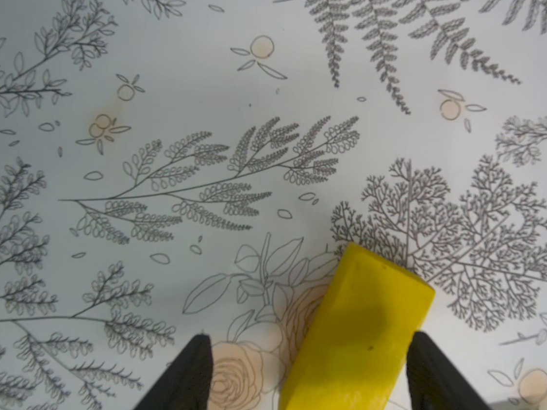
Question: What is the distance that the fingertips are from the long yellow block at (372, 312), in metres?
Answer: Distance from the claw tips to the long yellow block at (372, 312) is estimated at 0.026m.

